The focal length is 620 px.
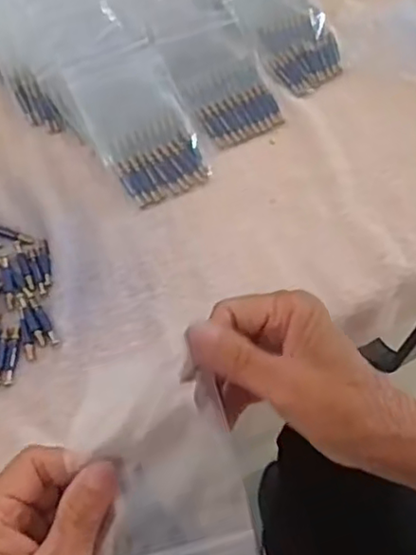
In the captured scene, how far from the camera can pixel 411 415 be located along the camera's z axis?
0.295 metres

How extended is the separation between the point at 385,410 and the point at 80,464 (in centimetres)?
14.6

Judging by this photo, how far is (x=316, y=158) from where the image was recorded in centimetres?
48.7

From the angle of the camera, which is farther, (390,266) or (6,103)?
(6,103)

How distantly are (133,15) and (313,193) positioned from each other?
0.205 m

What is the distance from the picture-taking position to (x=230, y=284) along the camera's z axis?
0.433m

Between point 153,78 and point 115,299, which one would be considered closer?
point 115,299

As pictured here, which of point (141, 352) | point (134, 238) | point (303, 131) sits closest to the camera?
point (141, 352)

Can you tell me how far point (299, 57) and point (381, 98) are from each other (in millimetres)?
79

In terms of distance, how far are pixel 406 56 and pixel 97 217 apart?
0.303 m

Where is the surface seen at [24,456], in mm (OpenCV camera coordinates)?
(-87, 85, 293)

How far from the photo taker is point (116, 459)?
0.294 m

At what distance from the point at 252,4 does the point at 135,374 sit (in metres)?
0.336

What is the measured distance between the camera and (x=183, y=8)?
514 mm

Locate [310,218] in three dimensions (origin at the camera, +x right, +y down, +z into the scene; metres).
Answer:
(0.076, -0.044, 0.460)

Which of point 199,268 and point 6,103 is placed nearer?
point 199,268

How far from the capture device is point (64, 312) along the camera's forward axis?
417 millimetres

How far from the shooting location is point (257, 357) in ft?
0.947

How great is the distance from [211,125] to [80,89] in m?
0.106

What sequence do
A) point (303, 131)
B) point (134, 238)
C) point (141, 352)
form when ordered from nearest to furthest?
point (141, 352) → point (134, 238) → point (303, 131)

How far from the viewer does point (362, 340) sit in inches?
18.32

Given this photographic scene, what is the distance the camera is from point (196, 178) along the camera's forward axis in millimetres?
475

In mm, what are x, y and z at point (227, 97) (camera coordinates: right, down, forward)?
(16, -148, 507)
